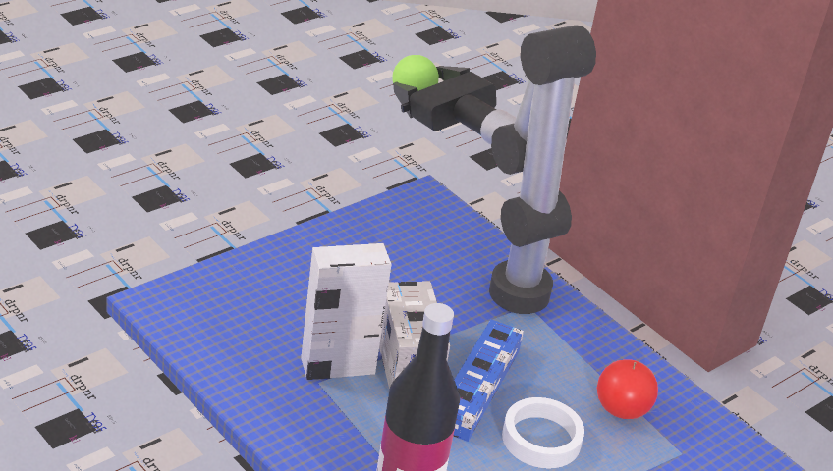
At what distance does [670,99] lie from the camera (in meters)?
3.12

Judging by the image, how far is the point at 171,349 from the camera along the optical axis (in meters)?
1.88

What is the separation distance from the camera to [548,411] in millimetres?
1860

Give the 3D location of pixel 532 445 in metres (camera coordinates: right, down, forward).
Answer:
(0.138, 0.250, 1.792)

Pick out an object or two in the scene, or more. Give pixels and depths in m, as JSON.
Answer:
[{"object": "bottle", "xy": [422, 402], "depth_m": 1.568}]

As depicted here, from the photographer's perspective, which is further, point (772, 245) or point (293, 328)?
point (772, 245)

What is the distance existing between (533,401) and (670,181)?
1.44 metres

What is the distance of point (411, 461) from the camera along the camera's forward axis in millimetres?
1610

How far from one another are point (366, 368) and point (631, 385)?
32.7 centimetres

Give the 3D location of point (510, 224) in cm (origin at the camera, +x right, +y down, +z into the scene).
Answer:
(12.2, -1.5, 196.6)

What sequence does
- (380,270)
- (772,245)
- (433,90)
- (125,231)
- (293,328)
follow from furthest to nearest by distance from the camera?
(125,231) > (772,245) > (433,90) > (293,328) > (380,270)

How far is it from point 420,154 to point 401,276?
5.888ft

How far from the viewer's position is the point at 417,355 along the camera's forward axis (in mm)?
1562

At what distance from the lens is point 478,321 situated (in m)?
2.00

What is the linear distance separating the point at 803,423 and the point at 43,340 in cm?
160.5

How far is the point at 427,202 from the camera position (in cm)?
220.3

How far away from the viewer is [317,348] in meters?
1.84

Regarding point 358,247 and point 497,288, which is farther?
point 497,288
